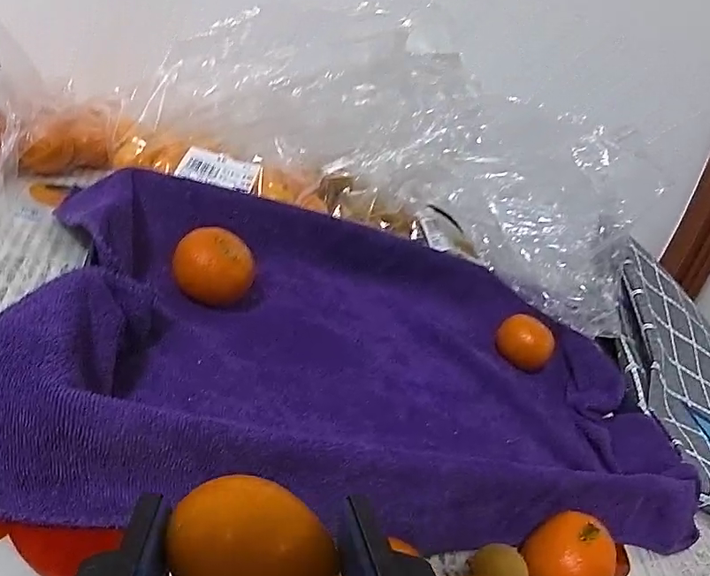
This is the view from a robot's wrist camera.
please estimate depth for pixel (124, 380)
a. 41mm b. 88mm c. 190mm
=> c
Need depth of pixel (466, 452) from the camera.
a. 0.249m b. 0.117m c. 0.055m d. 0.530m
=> a
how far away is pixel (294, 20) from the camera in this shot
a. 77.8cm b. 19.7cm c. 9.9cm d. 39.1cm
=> d
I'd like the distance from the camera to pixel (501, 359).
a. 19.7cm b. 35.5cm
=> b
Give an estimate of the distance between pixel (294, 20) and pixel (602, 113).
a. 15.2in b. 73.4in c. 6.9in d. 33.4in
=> a
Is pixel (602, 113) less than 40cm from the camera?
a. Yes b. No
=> b
